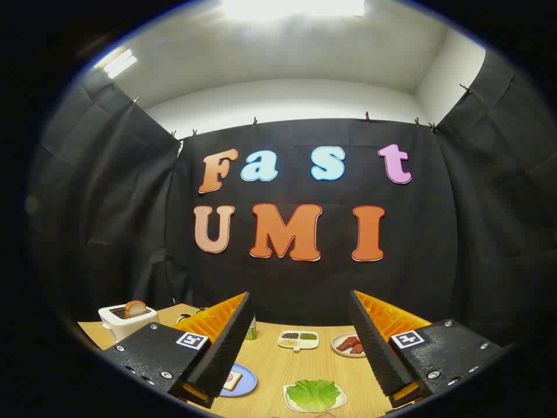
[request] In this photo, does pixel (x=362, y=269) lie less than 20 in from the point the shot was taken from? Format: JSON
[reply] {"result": false}
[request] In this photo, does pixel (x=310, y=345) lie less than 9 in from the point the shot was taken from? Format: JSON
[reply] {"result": false}
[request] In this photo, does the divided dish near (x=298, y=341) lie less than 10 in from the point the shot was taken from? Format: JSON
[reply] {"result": false}
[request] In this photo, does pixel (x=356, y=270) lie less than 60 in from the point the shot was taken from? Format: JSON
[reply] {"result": true}
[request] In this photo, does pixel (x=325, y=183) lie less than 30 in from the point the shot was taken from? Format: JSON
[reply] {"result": false}
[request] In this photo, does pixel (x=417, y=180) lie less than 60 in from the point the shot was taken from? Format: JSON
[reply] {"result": true}
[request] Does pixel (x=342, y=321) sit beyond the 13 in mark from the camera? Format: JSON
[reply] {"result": true}
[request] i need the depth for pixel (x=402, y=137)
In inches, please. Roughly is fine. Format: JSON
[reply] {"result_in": 38}
